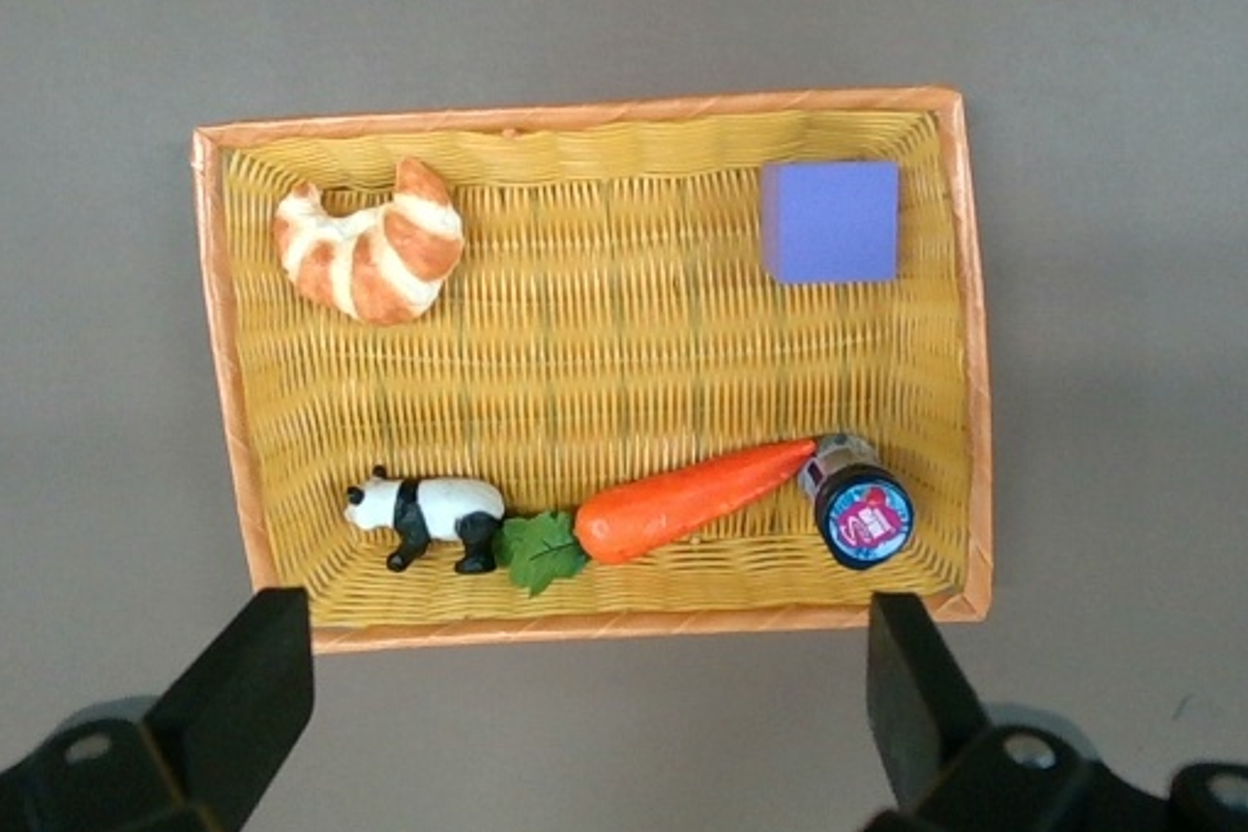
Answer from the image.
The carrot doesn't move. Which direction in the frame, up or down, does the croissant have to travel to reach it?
Down
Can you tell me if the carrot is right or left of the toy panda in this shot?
Right
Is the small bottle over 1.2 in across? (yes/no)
Yes
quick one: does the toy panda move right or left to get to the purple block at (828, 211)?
Right
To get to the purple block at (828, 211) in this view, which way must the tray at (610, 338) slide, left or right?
Right
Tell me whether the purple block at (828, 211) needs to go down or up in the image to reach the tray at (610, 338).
Down
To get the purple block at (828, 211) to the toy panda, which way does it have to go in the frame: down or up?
Down
